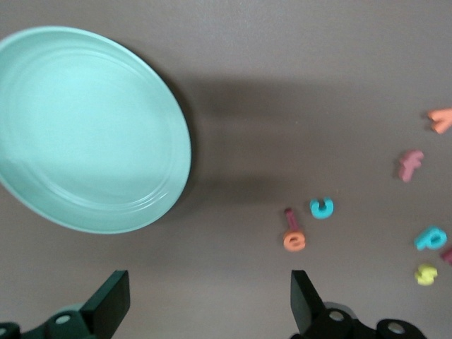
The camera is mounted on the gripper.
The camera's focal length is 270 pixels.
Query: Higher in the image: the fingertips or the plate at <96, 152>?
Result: The plate at <96, 152>.
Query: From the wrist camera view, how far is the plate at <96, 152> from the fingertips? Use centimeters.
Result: 18.5 centimeters.
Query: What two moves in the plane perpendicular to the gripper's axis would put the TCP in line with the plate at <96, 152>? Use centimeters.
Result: Left 12.3 centimeters, up 7.3 centimeters.
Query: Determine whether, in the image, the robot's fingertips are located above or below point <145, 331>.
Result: Above.
